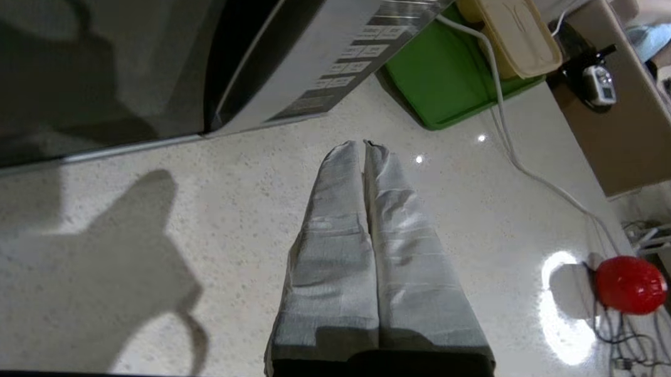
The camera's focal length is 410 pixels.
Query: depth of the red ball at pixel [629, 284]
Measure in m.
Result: Approx. 0.489 meters.
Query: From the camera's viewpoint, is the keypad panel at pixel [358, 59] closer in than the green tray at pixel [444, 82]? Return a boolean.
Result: True
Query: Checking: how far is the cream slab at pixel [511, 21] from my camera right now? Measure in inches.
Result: Approx. 21.1 inches.
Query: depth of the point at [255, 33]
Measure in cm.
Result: Approx. 17.8 centimeters.
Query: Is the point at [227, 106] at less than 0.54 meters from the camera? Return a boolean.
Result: True
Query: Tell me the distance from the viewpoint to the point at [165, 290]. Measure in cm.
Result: Approx. 26.6 centimeters.
